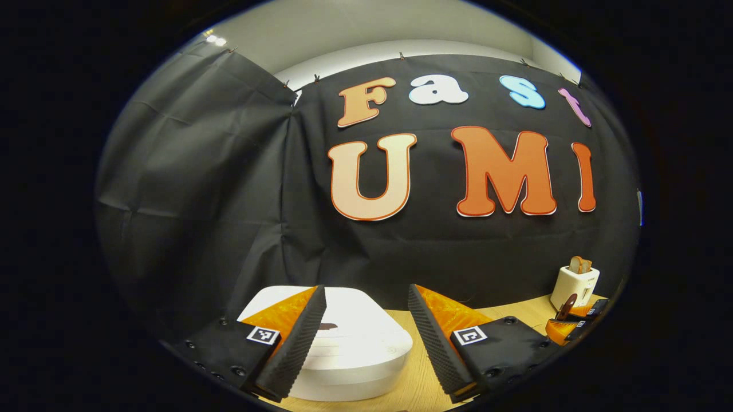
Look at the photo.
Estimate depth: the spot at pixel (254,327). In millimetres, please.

Its depth is about 68 mm.

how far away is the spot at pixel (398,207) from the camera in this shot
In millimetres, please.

It's about 565 mm away.

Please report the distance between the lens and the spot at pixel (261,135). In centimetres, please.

About 72.3 cm.

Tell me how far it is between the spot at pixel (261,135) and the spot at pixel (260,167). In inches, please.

Looks like 7.7 in.

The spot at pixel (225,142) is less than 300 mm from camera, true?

nope

